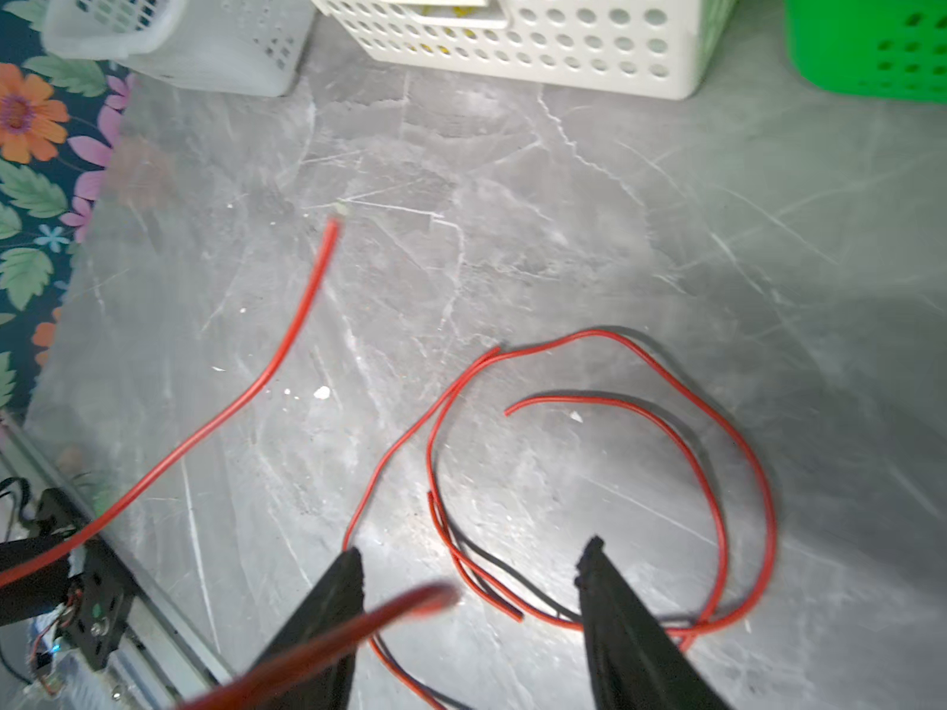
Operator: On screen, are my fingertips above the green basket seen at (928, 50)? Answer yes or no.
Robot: No.
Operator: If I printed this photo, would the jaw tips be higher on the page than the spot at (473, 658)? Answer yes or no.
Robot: Yes.
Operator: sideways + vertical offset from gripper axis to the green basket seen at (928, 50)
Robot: Shift 152 mm to the right and 111 mm up.
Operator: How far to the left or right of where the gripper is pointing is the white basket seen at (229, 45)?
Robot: Approximately 170 mm to the left.
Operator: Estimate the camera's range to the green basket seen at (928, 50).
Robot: Estimated at 130 mm.
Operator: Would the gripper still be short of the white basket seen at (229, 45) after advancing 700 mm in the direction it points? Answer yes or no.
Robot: no
